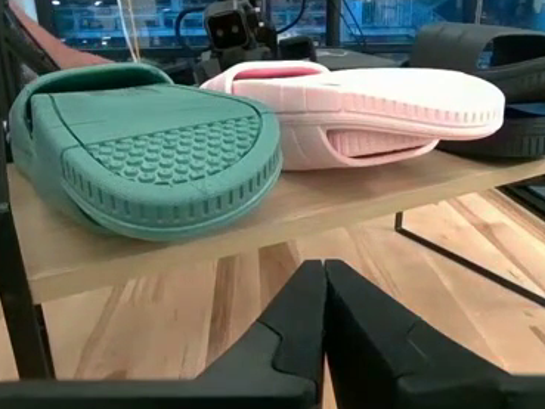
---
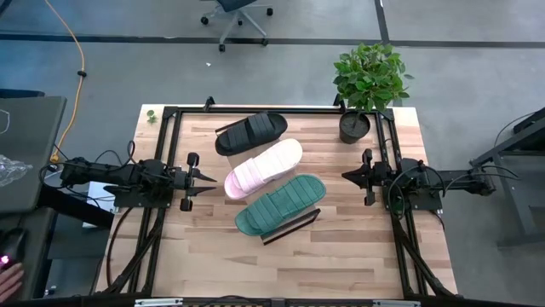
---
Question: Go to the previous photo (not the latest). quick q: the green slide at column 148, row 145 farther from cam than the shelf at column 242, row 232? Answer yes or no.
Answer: No.

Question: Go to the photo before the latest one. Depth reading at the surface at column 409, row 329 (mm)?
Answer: That's 71 mm.

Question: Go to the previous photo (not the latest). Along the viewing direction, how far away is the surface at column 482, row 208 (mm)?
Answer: Its depth is about 646 mm.

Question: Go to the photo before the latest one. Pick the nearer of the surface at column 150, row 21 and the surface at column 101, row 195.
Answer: The surface at column 101, row 195 is nearer.

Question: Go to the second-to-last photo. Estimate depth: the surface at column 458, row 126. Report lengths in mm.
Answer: 260 mm from the camera.

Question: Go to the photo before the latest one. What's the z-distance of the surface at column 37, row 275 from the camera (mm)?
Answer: Depth: 194 mm.

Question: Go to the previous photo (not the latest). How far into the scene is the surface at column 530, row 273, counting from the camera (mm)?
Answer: Estimated at 484 mm.

